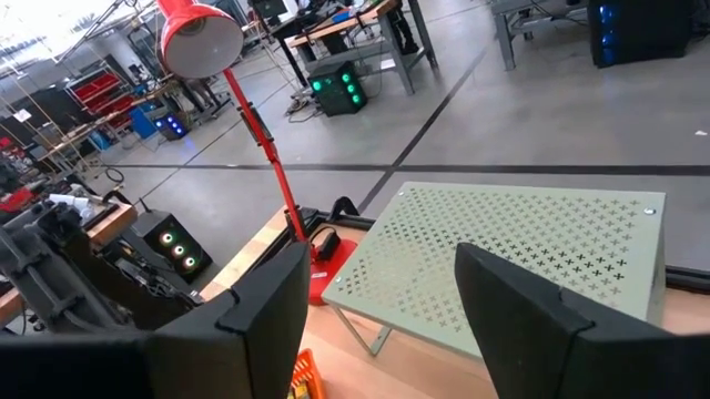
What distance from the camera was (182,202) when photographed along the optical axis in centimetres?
364.9

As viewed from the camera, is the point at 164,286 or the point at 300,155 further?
the point at 300,155

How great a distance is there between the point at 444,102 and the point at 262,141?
8.395 feet

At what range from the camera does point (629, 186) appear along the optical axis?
5.283ft

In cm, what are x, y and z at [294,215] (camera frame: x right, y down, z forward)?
(-11.2, 3.5, 68.6)

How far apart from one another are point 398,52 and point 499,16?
864 mm

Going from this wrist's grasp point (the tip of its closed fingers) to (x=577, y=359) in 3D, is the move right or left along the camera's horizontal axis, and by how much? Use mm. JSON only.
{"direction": "right", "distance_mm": 26}

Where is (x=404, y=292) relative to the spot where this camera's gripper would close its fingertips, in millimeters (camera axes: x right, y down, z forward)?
(47, 89, 297)

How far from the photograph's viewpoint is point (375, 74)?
4.130 metres

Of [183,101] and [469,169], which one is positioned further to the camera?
[183,101]

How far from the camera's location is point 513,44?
329.3 cm

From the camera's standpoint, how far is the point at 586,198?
1.274 feet

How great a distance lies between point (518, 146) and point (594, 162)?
429mm

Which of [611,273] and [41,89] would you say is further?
[41,89]

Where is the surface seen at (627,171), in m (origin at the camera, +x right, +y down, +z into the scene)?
(1.297, -0.121, 1.687)

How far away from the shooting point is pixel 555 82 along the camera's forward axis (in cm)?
252.5

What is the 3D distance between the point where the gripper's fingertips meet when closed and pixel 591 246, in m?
0.318

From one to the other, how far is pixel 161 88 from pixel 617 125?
5680 millimetres

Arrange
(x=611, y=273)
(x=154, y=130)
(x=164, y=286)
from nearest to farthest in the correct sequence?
(x=611, y=273), (x=164, y=286), (x=154, y=130)

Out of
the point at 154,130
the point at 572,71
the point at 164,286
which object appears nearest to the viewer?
the point at 164,286

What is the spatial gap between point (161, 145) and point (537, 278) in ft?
21.532

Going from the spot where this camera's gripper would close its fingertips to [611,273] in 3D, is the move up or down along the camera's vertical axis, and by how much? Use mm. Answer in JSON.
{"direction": "down", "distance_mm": 48}

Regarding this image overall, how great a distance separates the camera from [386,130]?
302.4cm

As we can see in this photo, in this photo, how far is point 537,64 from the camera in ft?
9.267

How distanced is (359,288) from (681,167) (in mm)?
1852

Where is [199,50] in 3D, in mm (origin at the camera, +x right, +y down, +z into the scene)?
(-235, -224, 547)

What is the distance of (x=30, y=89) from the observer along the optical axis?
14.682 feet
